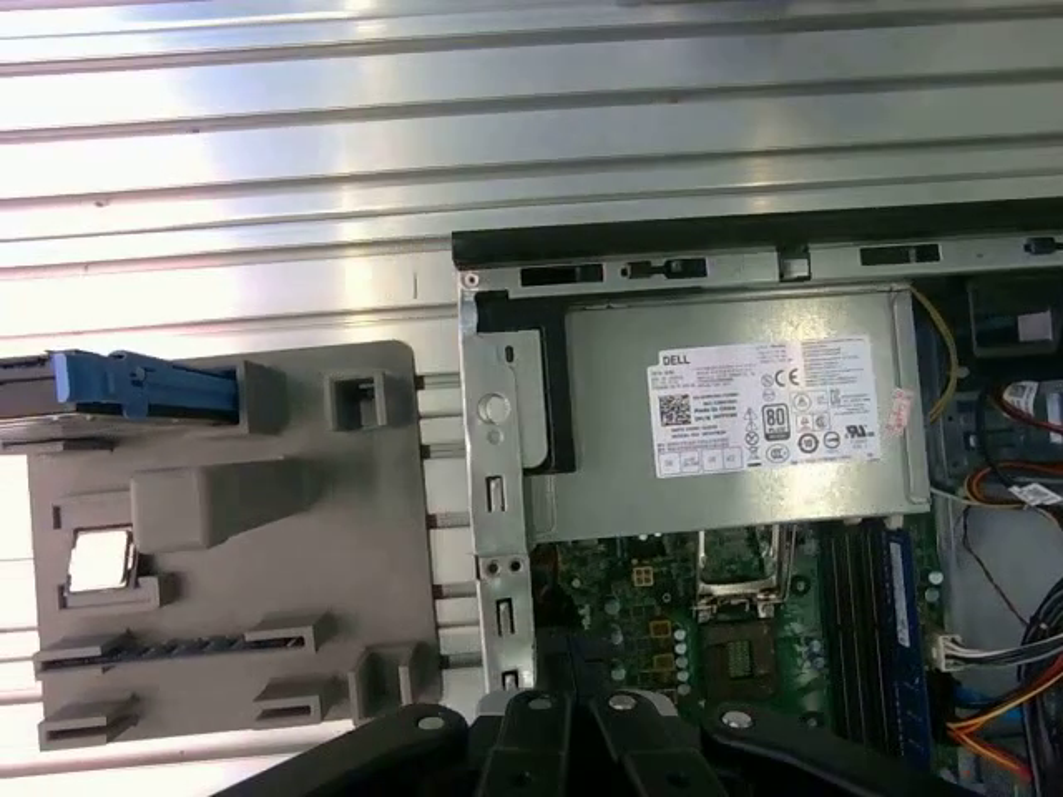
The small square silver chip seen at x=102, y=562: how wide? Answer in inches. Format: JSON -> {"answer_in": 1.3}
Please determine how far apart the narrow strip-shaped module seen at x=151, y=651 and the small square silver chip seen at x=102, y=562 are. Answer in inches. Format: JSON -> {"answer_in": 2.2}
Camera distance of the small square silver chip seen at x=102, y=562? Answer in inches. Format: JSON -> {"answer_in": 13.9}
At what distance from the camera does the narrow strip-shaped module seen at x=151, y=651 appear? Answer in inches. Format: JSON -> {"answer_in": 13.8}
